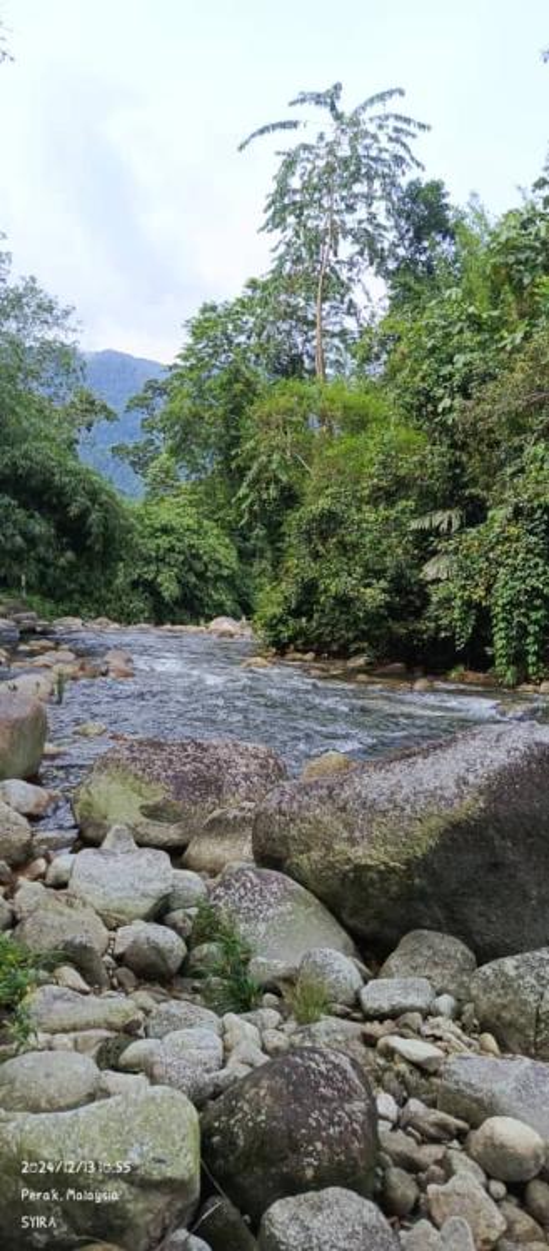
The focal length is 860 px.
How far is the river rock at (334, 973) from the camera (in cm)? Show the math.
Edge pixels: (300, 962), (361, 990)
Actual size ≈ 23.4 cm
Size in pixels = √((361 - 300)² + (990 - 962)²) = 67 px
Depth = focal length · actual size / size in pixels = 860 · 23.4 / 67 = 300.4 cm
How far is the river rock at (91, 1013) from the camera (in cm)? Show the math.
Edge pixels: (27, 1003), (141, 1017)
Actual size ≈ 34.7 cm
Size in pixels = √((141 - 27)² + (1017 - 1003)²) = 115 px
Depth = focal length · actual size / size in pixels = 860 · 34.7 / 115 = 259.5 cm
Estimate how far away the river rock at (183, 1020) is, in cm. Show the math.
Edge pixels: (145, 1027), (220, 1022)
Actual size ≈ 23.3 cm
Size in pixels = √((220 - 145)² + (1027 - 1022)²) = 75 px
Depth = focal length · actual size / size in pixels = 860 · 23.3 / 75 = 267.2 cm
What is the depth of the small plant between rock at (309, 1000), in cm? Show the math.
Edge pixels: (300, 975), (300, 1025)
Actual size ≈ 16.5 cm
Size in pixels = 1025 - 975 = 50 px
Depth = focal length · actual size / size in pixels = 860 · 16.5 / 50 = 283.8 cm
